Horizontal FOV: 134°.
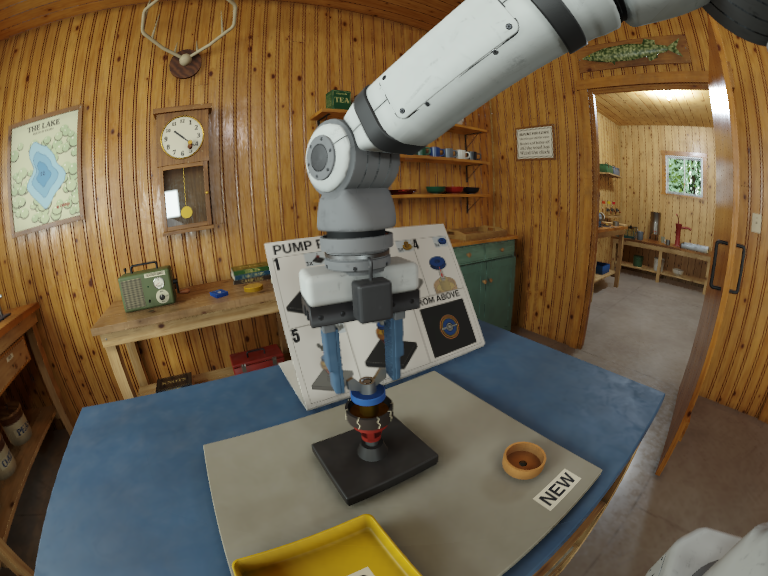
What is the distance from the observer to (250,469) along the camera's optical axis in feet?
1.19

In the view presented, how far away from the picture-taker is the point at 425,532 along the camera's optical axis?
0.28 meters

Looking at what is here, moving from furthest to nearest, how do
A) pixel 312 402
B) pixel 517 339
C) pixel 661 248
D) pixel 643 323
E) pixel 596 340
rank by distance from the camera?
1. pixel 661 248
2. pixel 643 323
3. pixel 596 340
4. pixel 517 339
5. pixel 312 402

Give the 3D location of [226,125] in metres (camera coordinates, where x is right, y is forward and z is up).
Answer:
(-0.920, 1.605, 0.949)

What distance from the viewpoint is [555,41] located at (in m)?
0.14

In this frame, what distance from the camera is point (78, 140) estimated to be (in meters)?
1.12

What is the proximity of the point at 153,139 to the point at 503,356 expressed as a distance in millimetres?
1979

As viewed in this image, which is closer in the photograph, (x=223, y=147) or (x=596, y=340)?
(x=223, y=147)

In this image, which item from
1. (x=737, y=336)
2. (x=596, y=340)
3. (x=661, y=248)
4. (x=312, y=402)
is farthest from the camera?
(x=661, y=248)

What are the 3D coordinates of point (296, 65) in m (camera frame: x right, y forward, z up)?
(-0.558, 1.711, 1.419)

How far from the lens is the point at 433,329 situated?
66.7cm

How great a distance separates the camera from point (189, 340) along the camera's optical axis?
5.785 feet

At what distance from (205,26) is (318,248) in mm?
1934

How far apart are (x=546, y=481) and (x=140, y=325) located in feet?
5.10

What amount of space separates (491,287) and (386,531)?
2250mm

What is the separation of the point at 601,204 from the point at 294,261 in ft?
17.23

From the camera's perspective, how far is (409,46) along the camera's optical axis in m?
2.07

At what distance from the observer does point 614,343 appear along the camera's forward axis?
2352mm

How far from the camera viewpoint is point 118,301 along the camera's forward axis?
4.768 ft

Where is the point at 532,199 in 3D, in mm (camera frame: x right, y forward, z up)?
(1250, 2506, 745)

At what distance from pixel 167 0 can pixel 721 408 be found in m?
4.38

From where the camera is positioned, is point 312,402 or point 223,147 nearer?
point 312,402

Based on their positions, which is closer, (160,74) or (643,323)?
(160,74)
